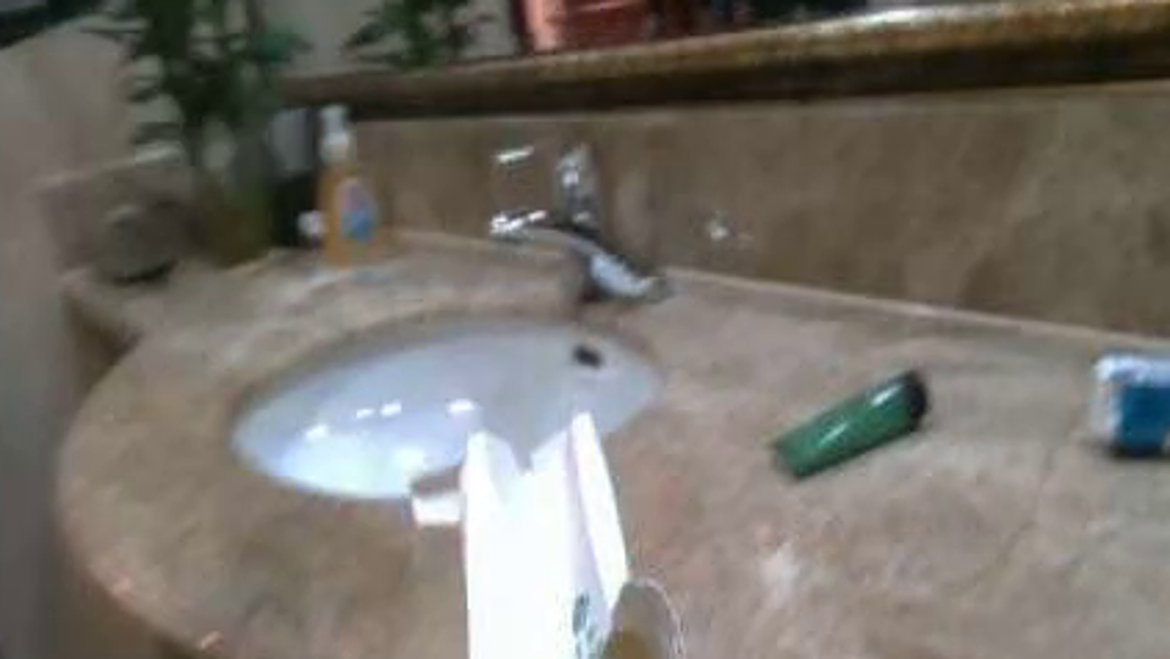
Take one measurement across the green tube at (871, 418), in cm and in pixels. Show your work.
Actual size ~ 10.0 cm
Opposite edges: (777, 460), (924, 395)
Size in pixels = sqrt((924 - 777)**2 + (460 - 395)**2) = 161 px
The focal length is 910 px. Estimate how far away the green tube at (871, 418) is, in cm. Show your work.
Distance = focal length * actual size / size in pixels = 910 * 10.0 / 161 = 56.5 cm
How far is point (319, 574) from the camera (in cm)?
53.4
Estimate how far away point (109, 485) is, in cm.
70.1
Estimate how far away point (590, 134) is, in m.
1.001
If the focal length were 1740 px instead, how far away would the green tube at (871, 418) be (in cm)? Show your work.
Distance = focal length * actual size / size in pixels = 1740 * 10.0 / 161 = 108.1 cm
